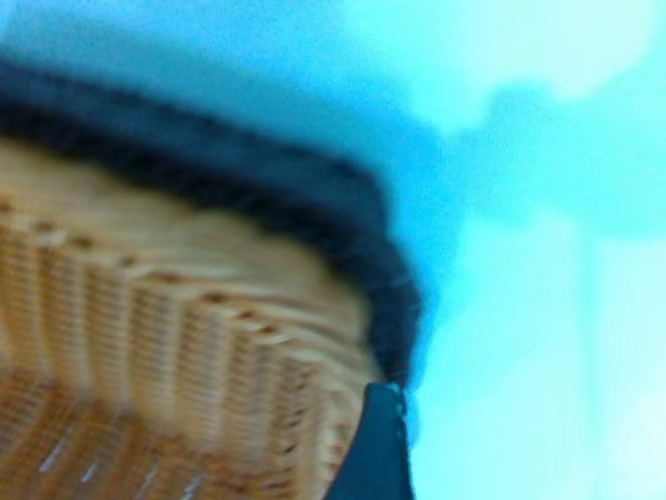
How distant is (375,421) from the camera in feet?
0.353

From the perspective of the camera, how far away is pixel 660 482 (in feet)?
1.022

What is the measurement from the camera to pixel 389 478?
0.301 ft
